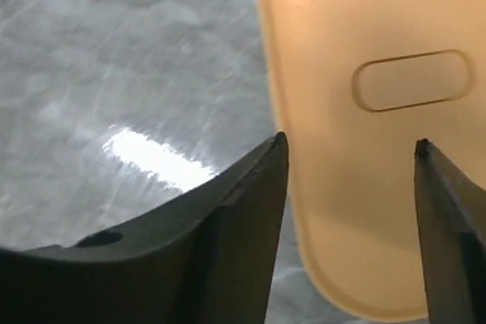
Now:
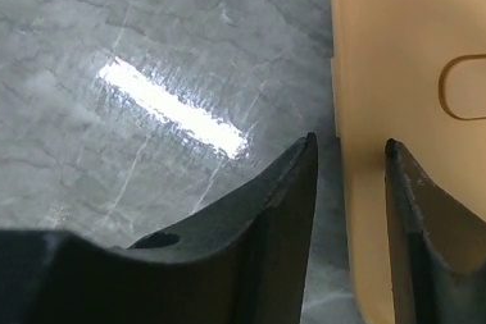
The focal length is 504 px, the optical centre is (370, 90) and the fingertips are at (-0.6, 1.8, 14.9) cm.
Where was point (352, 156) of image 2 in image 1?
[296, 152]
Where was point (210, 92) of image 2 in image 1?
[179, 109]
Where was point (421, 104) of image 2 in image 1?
[339, 102]
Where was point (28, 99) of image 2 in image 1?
[41, 124]
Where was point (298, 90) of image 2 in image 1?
[246, 101]
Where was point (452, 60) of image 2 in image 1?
[361, 65]
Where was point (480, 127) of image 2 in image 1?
[390, 116]
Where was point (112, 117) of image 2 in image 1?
[104, 134]
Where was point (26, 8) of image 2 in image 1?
[38, 55]
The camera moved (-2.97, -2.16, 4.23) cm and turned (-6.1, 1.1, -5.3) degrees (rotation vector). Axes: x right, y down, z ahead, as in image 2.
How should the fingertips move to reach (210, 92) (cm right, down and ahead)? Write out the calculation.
In image 1: (179, 109)
Lens distortion: small
With the camera's turn undone = (179, 109) rotated by (6.1, -1.1, 5.3) degrees = (169, 37)
Parallax in y = 37 - 92 = -55 px
Pixels from centre = 37 - 90 = -53 px
Depth = (focal length * move down - pixels from centre * move ahead) / parallax = (504 * (-2.16) - (-53) * 4.23) / (-55) = (-1088.64 - (-224.19)) / (-55) = -864.45 / (-55) = 15.7 cm
Right of the camera = (x - centre x) * depth / focal length = (210 - 370) * 15.7 / 504 = -5.0 cm
Down from the camera = (y - centre y) * depth / focal length = (92 - 90) * 15.7 / 504 = 0.1 cm
Offset = (right, down, depth) - fingertips = (-5.0, 0.1, 15.7) - (-0.6, 1.8, 14.9) = (-4.4, -1.7, 0.8) cm
Is that point where the fingertips would close? no
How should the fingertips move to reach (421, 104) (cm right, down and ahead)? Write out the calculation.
In image 1: (339, 102)
Lens distortion: small
With the camera's turn undone = (339, 102) rotated by (6.1, -1.1, 5.3) degrees = (331, 45)
Parallax in x = 331 - 421 = -90 px
Pixels from centre = 331 - 370 = -39 px
Depth = (focal length * move right - pixels from centre * move ahead) / parallax = (504 * (-2.97) - (-39) * 4.23) / (-90) = (-1496.88 - (-164.97)) / (-90) = -1331.91 / (-90) = 14.8 cm
Right of the camera = (x - centre x) * depth / focal length = (421 - 370) * 14.8 / 504 = 1.5 cm
Down from the camera = (y - centre y) * depth / focal length = (104 - 90) * 14.8 / 504 = 0.4 cm
Offset = (right, down, depth) - fingertips = (1.5, 0.4, 14.8) - (-0.6, 1.8, 14.9) = (2.1, -1.4, -0.1) cm
Is that point where the fingertips would close? maybe
